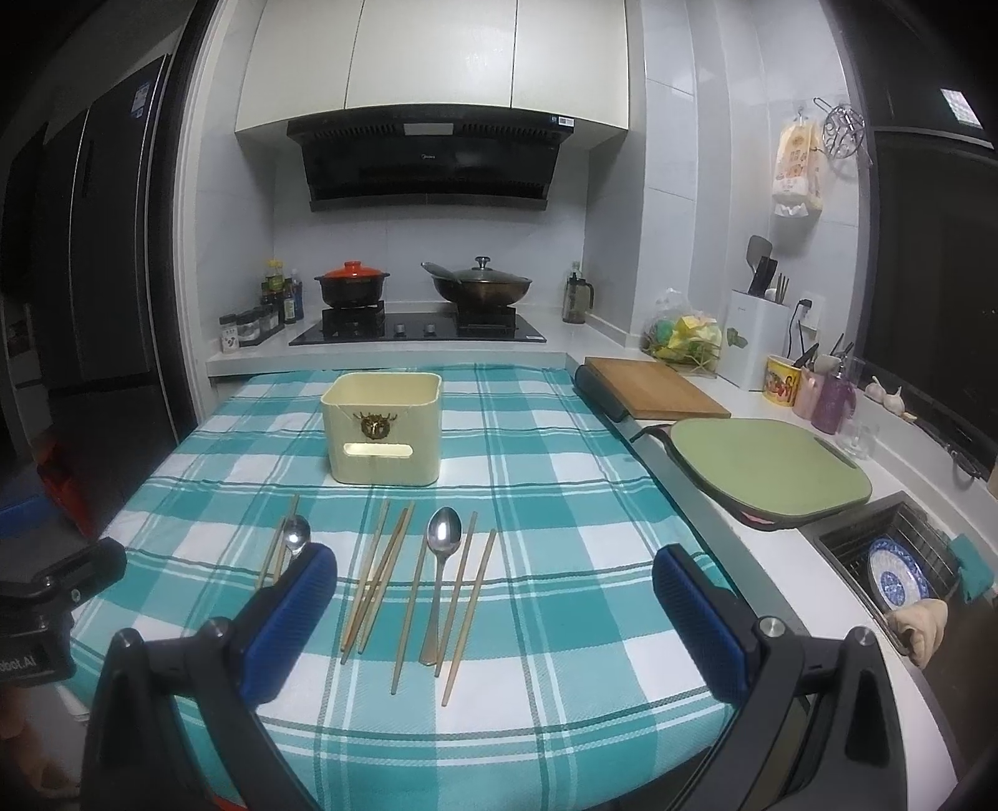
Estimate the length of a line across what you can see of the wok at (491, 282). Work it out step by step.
Actual size ≈ 30.2 cm
Edge pixels: (433, 282), (531, 282)
Apparent size = 531 - 433 = 98 px
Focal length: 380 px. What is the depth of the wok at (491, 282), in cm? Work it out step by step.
Distance from the camera = focal length × actual size / apparent size = 380 × 30.2 / 98 = 117.1 cm
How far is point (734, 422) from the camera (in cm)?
60.2
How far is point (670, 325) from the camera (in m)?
0.923
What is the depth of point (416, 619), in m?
0.332
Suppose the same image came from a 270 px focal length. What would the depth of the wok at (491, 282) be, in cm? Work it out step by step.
Distance from the camera = focal length × actual size / apparent size = 270 × 30.2 / 98 = 83.2 cm
